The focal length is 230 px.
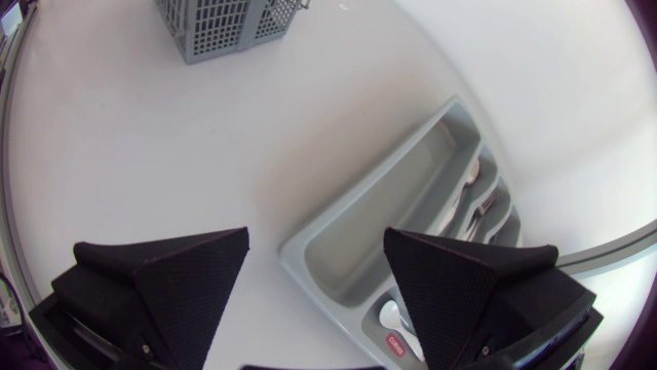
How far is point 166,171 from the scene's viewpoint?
174 mm

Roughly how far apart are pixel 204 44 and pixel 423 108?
0.339 metres

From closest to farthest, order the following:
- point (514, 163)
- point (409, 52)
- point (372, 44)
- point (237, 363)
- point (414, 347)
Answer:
point (237, 363), point (414, 347), point (372, 44), point (409, 52), point (514, 163)

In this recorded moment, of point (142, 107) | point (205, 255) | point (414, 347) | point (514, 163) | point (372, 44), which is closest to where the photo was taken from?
point (205, 255)

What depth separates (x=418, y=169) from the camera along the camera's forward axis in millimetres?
298

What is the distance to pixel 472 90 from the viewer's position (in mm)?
515

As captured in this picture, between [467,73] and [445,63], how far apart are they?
82 mm

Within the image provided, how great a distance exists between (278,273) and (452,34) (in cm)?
66.7

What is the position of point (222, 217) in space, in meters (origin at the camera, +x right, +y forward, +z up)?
(-0.082, 0.184, -0.037)

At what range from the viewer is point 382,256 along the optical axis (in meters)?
0.221

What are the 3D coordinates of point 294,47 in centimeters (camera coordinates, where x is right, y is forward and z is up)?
(-3.4, 28.2, 16.9)

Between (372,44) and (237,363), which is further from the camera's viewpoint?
(372,44)

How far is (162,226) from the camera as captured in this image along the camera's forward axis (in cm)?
15.9

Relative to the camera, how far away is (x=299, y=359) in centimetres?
16.4

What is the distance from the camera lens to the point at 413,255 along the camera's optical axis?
0.078 m

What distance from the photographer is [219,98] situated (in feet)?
0.708

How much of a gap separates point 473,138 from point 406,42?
0.859ft

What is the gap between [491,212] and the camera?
32.5 centimetres

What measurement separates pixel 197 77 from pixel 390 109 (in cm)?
25.6

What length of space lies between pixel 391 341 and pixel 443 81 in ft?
1.644

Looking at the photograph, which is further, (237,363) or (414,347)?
(414,347)

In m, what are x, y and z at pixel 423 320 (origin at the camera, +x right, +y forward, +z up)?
(0.038, 0.067, -0.054)

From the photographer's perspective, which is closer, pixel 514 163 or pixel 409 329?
pixel 409 329
